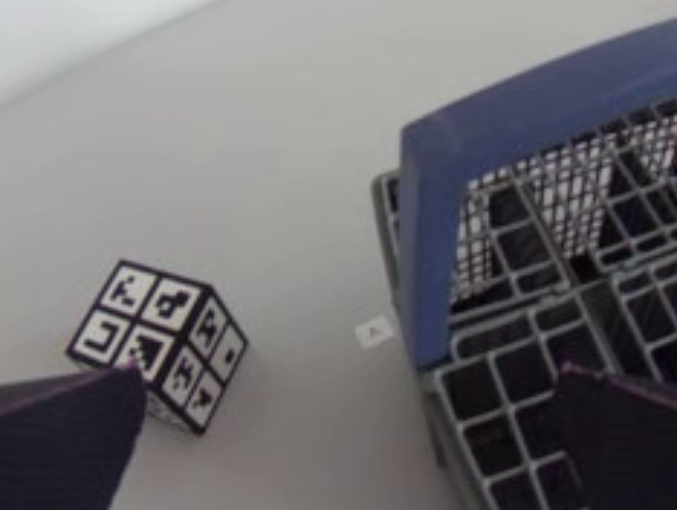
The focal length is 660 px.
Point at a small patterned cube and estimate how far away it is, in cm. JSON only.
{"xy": [160, 325], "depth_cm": 30.1}
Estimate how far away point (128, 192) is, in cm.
44.9
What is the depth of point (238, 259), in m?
0.395
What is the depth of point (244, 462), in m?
0.314
